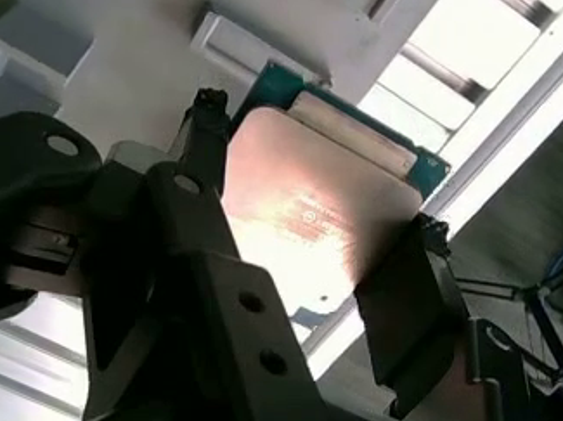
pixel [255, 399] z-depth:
71 mm.
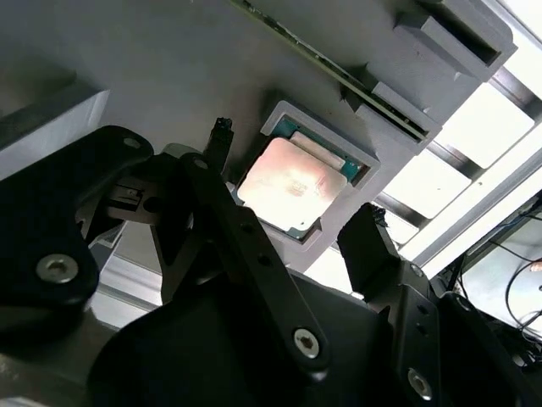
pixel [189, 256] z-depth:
97 mm.
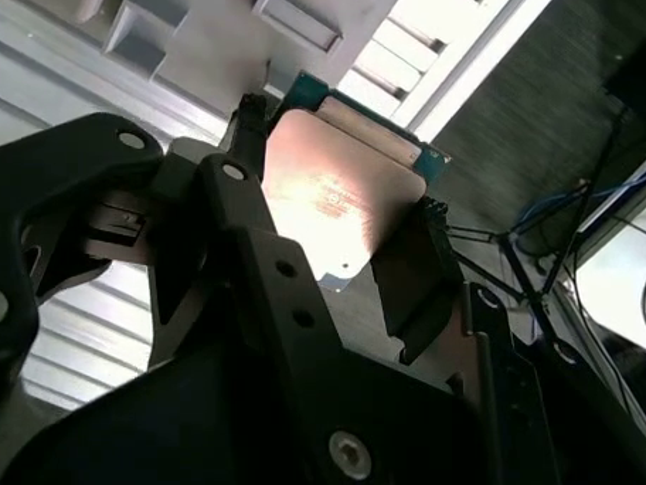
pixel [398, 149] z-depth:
140 mm.
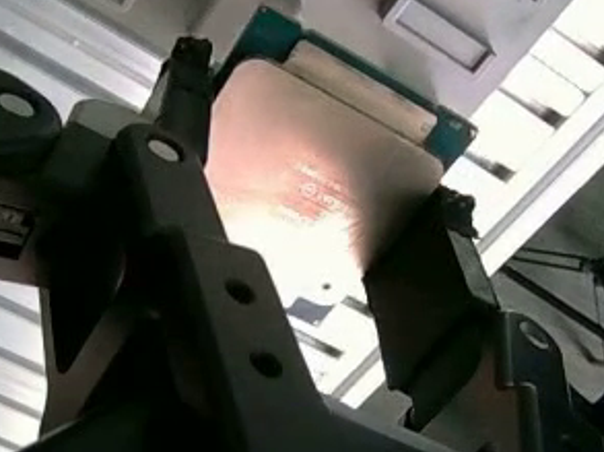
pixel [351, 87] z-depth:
137 mm.
